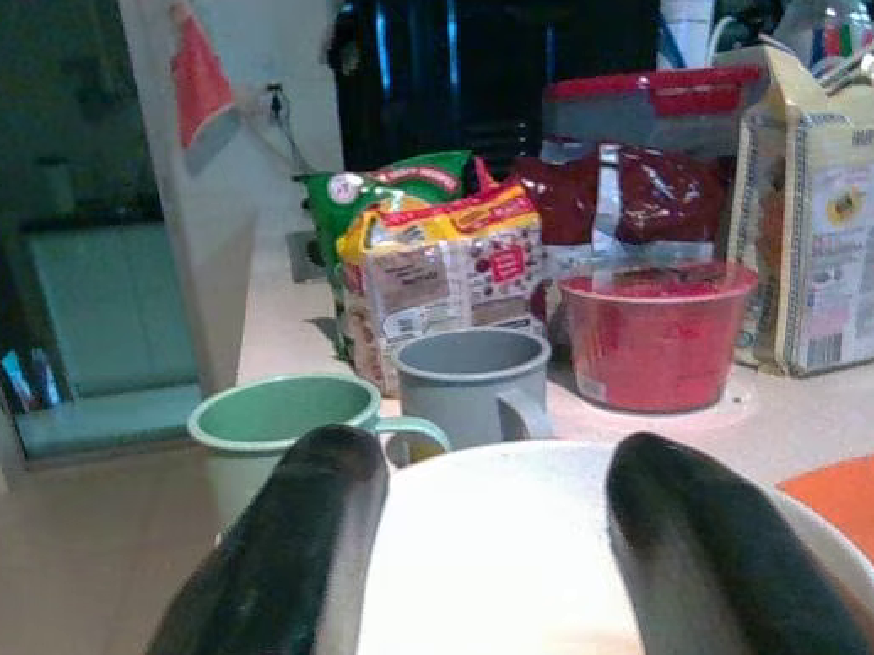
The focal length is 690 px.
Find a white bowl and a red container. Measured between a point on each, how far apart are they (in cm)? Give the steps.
White bowl: at (498, 610), depth ~ 25.0 cm
Red container: at (653, 341), depth ~ 43.2 cm
Difference in the image plane ~ 16.1 cm
Depth difference = 43.2 - 25.0 = 18.2 cm
Distance = sqrt(difference in the image plane**2 + depth difference**2) = sqrt(16.1**2 + 18.2**2) = 24.3 cm
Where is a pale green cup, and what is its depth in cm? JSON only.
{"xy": [248, 424], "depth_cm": 33.2}
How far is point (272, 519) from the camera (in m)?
0.07
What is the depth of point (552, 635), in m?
0.24
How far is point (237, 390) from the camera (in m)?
0.34
